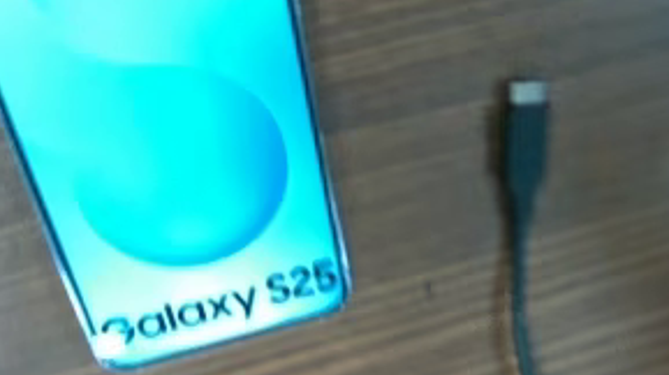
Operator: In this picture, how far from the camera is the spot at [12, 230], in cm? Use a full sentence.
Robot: The spot at [12, 230] is at a depth of 18.3 cm.
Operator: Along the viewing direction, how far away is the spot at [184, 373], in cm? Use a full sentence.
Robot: From the lens, the spot at [184, 373] is about 21.0 cm away.
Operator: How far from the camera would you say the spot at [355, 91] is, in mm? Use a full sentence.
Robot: Relative to the camera, the spot at [355, 91] sits at a depth of 192 mm.
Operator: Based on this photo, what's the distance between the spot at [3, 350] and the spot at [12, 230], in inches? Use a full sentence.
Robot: Taking depth into account, the spot at [3, 350] and the spot at [12, 230] are 1.4 in apart.
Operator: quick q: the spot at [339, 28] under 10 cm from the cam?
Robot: No.
